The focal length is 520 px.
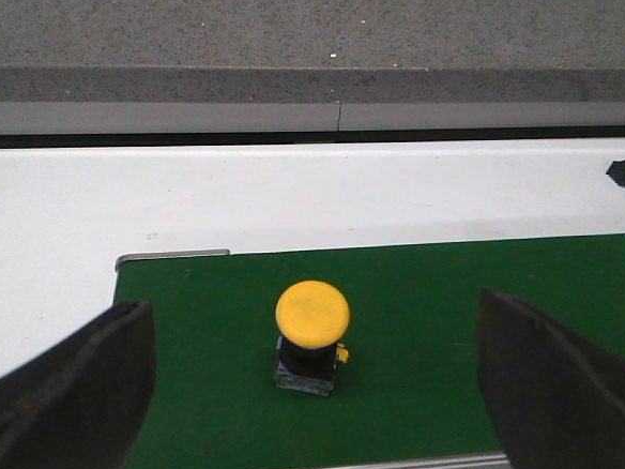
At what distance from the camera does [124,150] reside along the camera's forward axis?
0.53 m

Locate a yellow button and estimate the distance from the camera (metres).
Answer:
[313,337], 0.270 metres

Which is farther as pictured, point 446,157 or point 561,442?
point 446,157

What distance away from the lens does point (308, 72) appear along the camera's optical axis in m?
0.48

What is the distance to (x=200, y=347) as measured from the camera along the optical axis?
0.34 metres

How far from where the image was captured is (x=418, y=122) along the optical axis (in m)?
0.56

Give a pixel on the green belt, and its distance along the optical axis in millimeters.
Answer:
[421, 352], 339 millimeters

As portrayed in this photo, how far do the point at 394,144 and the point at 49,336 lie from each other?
1.209 feet

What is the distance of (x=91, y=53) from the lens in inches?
18.45

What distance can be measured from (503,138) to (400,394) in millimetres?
356

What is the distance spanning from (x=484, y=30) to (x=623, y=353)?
1.091 ft

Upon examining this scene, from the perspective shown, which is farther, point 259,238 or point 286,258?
point 259,238

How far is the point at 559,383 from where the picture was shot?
85 millimetres

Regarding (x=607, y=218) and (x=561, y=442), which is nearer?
(x=561, y=442)

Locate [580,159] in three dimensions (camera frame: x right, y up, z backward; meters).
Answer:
(0.284, 0.080, -0.556)

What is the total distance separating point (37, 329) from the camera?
1.350 feet

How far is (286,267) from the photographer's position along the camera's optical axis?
373 millimetres

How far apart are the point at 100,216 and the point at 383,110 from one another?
29.3 centimetres

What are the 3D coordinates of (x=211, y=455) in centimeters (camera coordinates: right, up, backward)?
(-5.6, -12.1, -29.6)
